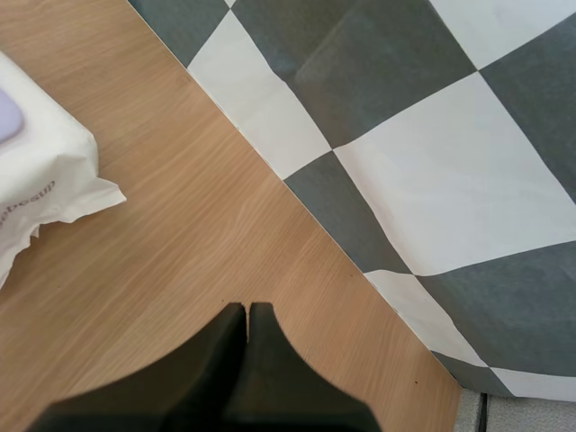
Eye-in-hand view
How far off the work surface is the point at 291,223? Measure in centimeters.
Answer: Approx. 0.0 cm.
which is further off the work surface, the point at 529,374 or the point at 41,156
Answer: The point at 529,374.
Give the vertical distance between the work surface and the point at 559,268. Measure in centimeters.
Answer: Approx. 21.0 cm.
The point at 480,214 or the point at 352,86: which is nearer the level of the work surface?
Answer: The point at 352,86.
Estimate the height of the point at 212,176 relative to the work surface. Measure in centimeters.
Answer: Approx. 0.0 cm.
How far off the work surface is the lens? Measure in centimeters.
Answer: Approx. 30.4 cm.
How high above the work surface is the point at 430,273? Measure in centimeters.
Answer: Approx. 10.4 cm.
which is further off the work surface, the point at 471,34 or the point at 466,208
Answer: The point at 471,34.
